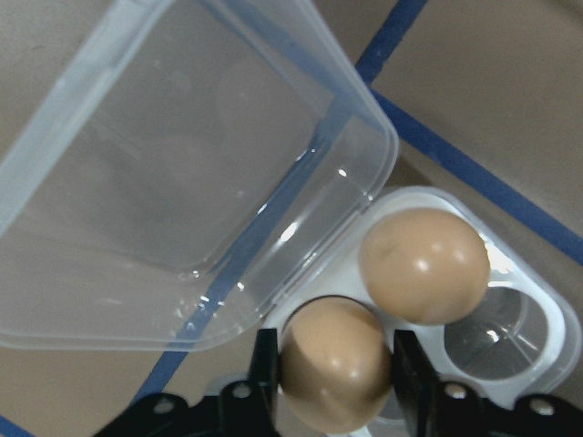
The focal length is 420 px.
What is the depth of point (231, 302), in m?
0.198
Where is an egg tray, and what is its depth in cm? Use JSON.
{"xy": [515, 348], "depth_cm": 18.4}
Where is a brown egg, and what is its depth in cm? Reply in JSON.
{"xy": [424, 263], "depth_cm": 13.8}
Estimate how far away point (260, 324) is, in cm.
20.1
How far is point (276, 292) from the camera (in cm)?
19.5
